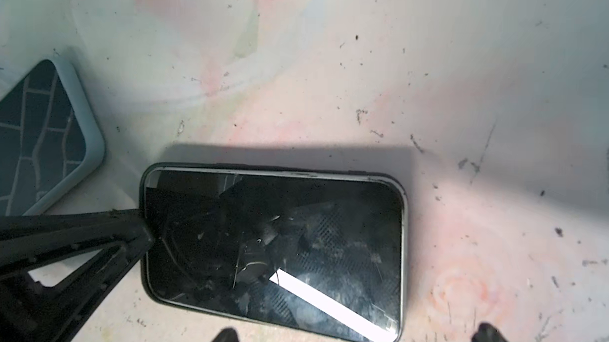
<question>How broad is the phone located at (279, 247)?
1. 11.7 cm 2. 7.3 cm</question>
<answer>2</answer>
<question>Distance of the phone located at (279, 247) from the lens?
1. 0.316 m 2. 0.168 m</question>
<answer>2</answer>
